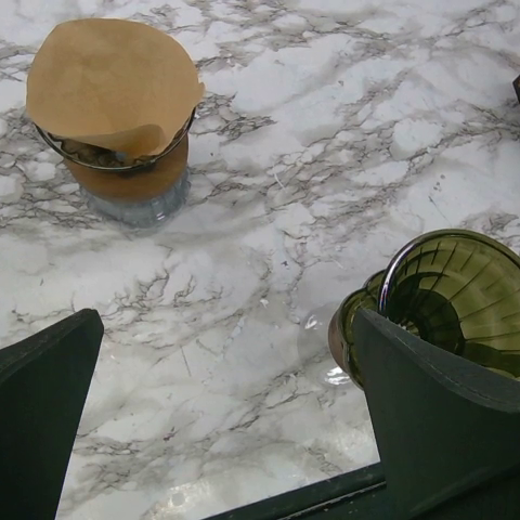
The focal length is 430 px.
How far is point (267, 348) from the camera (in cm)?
42.1
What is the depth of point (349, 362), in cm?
28.7
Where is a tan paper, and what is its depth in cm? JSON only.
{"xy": [114, 86], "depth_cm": 30.7}
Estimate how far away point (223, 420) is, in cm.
39.7
